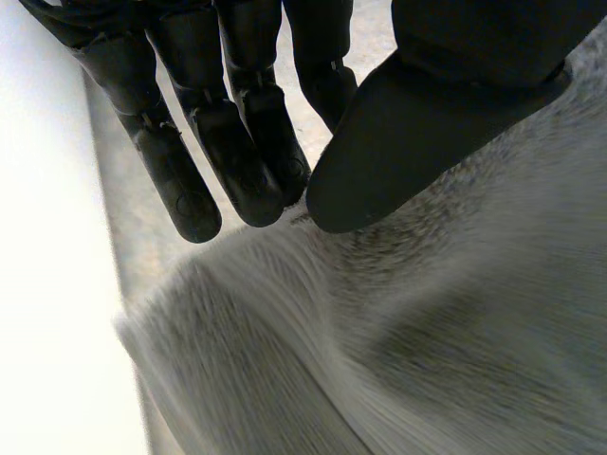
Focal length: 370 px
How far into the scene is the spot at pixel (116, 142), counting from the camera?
I'd estimate 100.4 centimeters.
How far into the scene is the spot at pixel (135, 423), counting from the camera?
I'd estimate 52.2 centimeters.
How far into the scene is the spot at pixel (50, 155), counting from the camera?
I'd estimate 71.9 centimeters.
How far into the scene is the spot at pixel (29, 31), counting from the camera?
I'd estimate 95.8 centimeters.
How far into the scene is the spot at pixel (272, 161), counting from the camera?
I'd estimate 13.6 centimeters.
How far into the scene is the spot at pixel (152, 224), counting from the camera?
I'd estimate 75.9 centimeters.
